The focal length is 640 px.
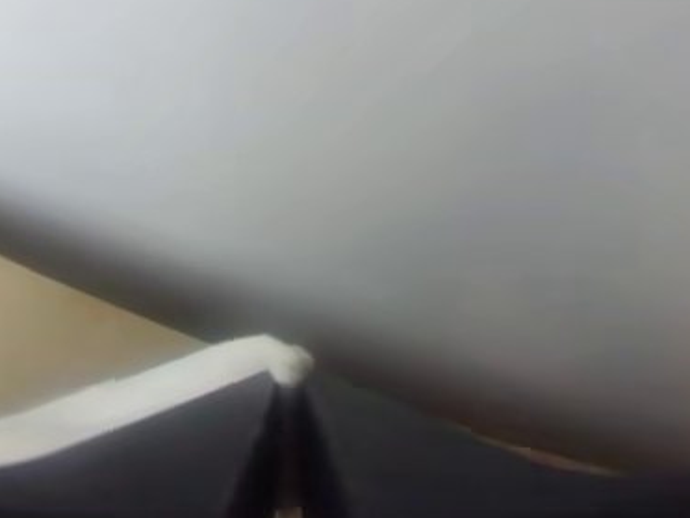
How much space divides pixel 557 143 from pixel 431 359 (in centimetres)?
21.3

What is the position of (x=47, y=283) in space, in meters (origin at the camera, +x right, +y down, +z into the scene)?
(-0.215, 0.020, 0.428)

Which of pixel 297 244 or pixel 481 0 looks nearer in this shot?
pixel 481 0

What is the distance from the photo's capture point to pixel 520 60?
13.16 inches

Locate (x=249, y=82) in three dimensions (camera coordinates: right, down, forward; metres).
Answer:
(-0.061, -0.114, 0.399)

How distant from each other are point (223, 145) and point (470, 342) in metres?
0.234

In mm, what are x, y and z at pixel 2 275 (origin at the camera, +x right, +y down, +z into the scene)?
(-253, 15, 425)

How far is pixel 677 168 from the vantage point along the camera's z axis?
34.0 cm

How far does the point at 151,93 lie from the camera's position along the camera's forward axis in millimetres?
432

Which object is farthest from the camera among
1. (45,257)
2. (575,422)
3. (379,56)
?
(45,257)

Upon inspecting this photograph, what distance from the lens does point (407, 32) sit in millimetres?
345

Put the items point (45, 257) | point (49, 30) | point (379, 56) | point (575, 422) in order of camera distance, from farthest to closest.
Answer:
1. point (45, 257)
2. point (575, 422)
3. point (49, 30)
4. point (379, 56)

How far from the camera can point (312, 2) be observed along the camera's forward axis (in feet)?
1.152

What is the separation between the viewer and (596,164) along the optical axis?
0.357m

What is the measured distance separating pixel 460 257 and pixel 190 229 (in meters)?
0.217

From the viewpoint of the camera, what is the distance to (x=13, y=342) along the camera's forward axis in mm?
384

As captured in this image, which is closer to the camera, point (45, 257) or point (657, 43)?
point (657, 43)

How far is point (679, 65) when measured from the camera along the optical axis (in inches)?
11.93

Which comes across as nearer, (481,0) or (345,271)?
(481,0)

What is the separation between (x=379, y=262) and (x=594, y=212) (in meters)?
0.157

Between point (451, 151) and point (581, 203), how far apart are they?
3.46 inches

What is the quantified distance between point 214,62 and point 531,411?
0.365m

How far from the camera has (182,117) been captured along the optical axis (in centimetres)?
43.6
